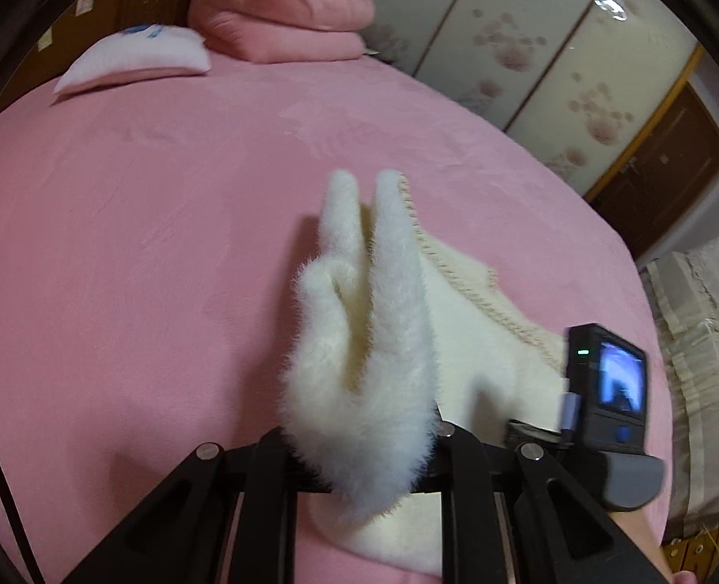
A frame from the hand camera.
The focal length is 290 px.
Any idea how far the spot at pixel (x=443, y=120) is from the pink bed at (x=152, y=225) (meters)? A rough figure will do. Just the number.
0.81
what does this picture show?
it shows a black gripper with some fluffy cream fabric between its jaws, above a pink bed in a room.
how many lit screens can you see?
there's one lit screen.
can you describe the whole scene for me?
a black gripper is over a bed with a pink cover, with a fluffy cream piece of fabric bunched up between its jaws. a small black device with a lit screen is on the right, and a white pillow and some pink bedding are at the far end. behind the bed there are pale panels with a floral pattern and a brown door.
